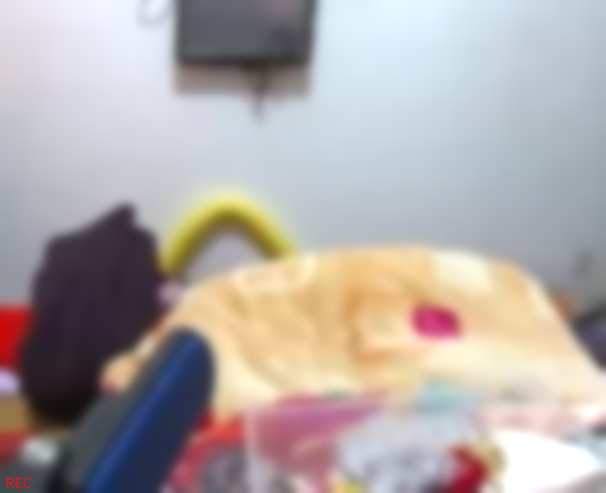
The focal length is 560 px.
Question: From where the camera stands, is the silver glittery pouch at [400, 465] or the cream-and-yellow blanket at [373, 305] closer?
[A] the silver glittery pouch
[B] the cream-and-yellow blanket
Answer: A

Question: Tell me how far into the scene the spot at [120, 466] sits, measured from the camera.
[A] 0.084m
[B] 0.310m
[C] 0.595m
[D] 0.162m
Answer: A

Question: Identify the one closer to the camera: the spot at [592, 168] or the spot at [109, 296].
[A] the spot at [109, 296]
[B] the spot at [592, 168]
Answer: A

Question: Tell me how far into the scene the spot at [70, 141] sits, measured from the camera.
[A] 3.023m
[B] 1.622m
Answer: B

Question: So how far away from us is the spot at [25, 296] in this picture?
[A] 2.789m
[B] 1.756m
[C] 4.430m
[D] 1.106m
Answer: B

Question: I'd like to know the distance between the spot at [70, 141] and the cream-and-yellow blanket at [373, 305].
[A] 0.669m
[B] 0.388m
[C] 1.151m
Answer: C

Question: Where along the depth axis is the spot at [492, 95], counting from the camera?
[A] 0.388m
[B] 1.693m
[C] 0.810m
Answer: B

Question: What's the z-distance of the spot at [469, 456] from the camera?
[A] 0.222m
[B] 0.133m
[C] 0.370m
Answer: C

